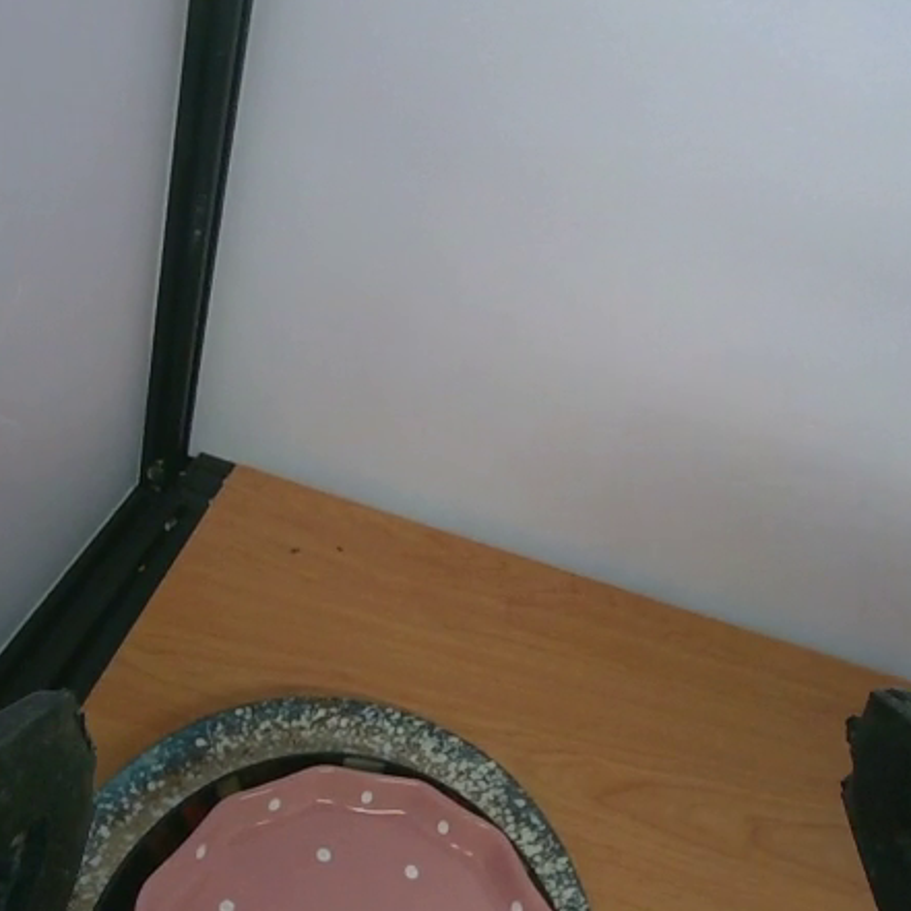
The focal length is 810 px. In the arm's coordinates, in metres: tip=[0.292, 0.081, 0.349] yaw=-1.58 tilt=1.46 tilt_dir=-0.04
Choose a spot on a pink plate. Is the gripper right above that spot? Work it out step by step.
Pink plate: at (329, 852)
Where the gripper would land: below the picture
Offset right in the picture ≈ 0.024 m
Offset up in the picture ≈ 0.165 m
Picture right, in the arm's axes = (cos(yaw), sin(yaw)) = (cos(-1.58), sin(-1.58)) = (-0.009, -1.000)
Picture up, in the arm's axes = (-sin(yaw), cos(yaw)) = (1.000, -0.009)
Move = offset right · picture right + offset up · picture up = 0.024 · (-0.009, -1.000) + 0.165 · (1.000, -0.009) = (0.165, -0.025) m
Goal = tip + move = (0.292, 0.081) + (0.165, -0.025) = (0.457, 0.056) m
Distance to move = √(0.165² + (-0.025)²) = 0.167 m
Lined up (within 0.02 m)? 0.167 ≥ 0.02, so no
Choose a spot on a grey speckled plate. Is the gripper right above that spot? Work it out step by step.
Grey speckled plate: at (228, 742)
Where the gripper would land: below the picture
Offset right in the picture ≈ -0.037 m
Offset up in the picture ≈ 0.230 m
Picture right, in the arm's axes = (cos(yaw), sin(yaw)) = (cos(-1.58), sin(-1.58)) = (-0.009, -1.000)
Picture up, in the arm's axes = (-sin(yaw), cos(yaw)) = (1.000, -0.009)
Move = offset right · picture right + offset up · picture up = -0.037 · (-0.009, -1.000) + 0.230 · (1.000, -0.009) = (0.230, 0.035) m
Goal = tip + move = (0.292, 0.081) + (0.230, 0.035) = (0.522, 0.116) m
Distance to move = √(0.230² + 0.035²) = 0.233 m
Lined up (within 0.02 m)? 0.233 ≥ 0.02, so no
